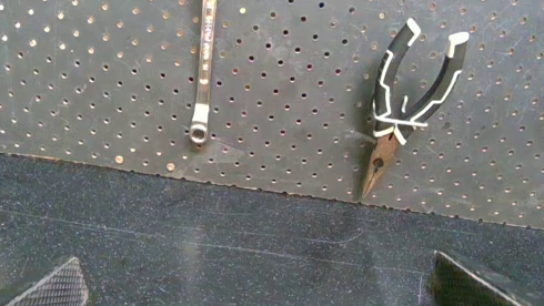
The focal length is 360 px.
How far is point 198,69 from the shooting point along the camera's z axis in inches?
12.61

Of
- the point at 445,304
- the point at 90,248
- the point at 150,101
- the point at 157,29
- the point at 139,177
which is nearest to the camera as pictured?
the point at 445,304

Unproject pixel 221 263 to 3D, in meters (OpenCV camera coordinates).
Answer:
(-0.040, 0.088, 0.286)

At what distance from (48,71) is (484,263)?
0.434 metres

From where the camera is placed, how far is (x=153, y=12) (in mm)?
299

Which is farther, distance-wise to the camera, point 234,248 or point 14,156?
point 14,156

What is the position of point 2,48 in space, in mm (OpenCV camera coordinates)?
(-245, -95, 307)

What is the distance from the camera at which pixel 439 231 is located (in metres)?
0.363

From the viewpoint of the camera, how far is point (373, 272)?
1.000 ft

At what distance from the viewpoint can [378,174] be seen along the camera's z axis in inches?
13.79

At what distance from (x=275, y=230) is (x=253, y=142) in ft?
0.282

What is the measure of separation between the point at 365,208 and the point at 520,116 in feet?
0.537

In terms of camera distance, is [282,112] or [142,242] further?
[282,112]

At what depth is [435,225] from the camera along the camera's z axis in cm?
37.0

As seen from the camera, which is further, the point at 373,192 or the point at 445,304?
the point at 373,192

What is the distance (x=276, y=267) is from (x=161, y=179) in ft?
0.496

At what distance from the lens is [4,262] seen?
0.822 ft

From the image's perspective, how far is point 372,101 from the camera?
335 millimetres

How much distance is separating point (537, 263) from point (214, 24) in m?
0.365

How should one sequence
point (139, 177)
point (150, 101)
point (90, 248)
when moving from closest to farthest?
point (90, 248) < point (150, 101) < point (139, 177)

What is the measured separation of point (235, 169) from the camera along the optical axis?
14.31 inches

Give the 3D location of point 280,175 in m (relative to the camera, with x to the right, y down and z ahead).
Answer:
(0.008, 0.023, 0.366)

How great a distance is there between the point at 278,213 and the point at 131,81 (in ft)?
0.606
